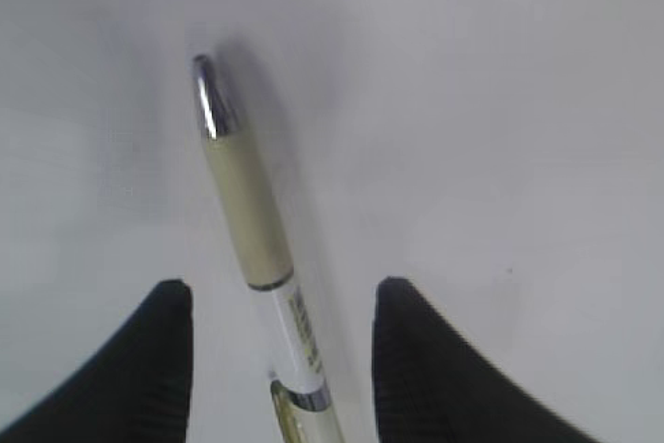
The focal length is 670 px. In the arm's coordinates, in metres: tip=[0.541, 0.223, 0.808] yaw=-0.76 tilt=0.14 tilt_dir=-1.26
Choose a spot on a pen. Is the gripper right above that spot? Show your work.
Pen: pixel (257, 254)
Spot straight below the gripper: (265, 233)
Gap right in the image ≈ -0.002 m
Gap up in the image ≈ -0.006 m
Image right, in the arm's axes = (cos(yaw), sin(yaw)) = (cos(-0.76), sin(-0.76)) = (0.725, -0.689)
Image up, in the arm's axes = (-sin(yaw), cos(yaw)) = (0.689, 0.725)
Move = gap right × image right + gap up × image up = -0.002 × (0.725, -0.689) + (-0.006) × (0.689, 0.725) = (-0.006, -0.003) m
Target = tip + move = (0.541, 0.223) + (-0.006, -0.003) = (0.535, 0.220) m
Length of the move = √((-0.006)² + (-0.003)²) = 0.007 m
Lined up (within 0.02 m)? 0.007 < 0.02, so yes
